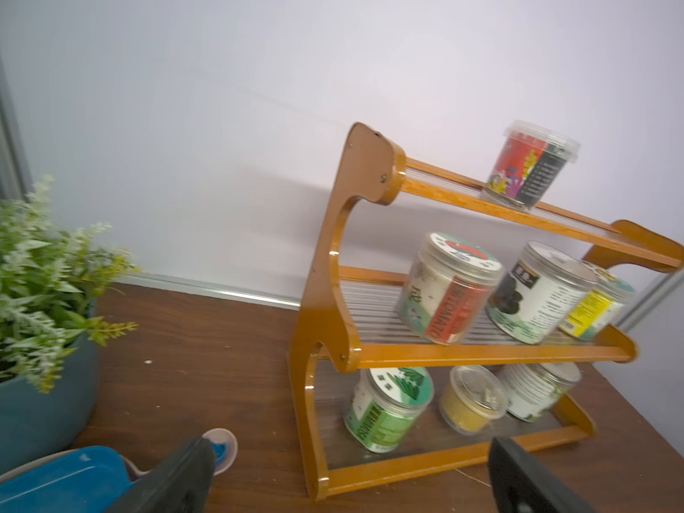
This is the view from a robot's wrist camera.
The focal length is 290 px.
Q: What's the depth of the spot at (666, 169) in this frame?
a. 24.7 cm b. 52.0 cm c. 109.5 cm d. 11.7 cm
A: b
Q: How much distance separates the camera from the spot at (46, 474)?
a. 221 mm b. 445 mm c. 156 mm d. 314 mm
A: a
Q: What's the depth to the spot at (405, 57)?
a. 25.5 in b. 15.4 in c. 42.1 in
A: b
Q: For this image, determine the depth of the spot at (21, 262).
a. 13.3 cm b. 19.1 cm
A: b
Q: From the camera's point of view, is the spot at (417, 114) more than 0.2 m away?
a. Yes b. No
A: a
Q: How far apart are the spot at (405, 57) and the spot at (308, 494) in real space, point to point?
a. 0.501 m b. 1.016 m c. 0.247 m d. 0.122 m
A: a
